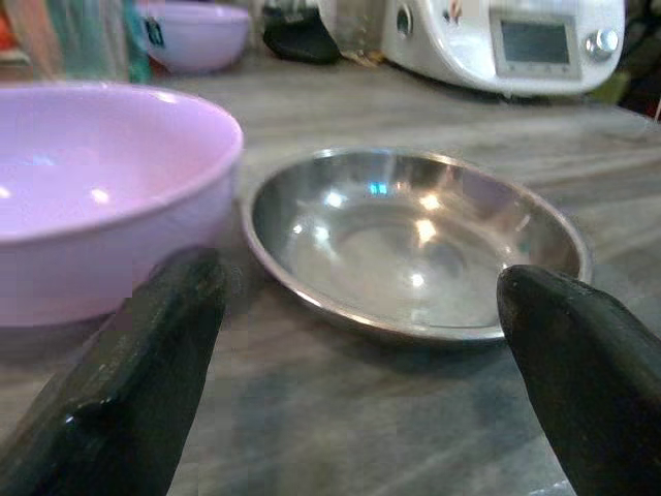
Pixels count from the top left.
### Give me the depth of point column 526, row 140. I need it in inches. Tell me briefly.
Roughly 15.5 inches.

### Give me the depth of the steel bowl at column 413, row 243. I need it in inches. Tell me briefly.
Roughly 8.8 inches.

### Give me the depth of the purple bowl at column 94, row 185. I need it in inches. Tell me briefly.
Roughly 7.8 inches.

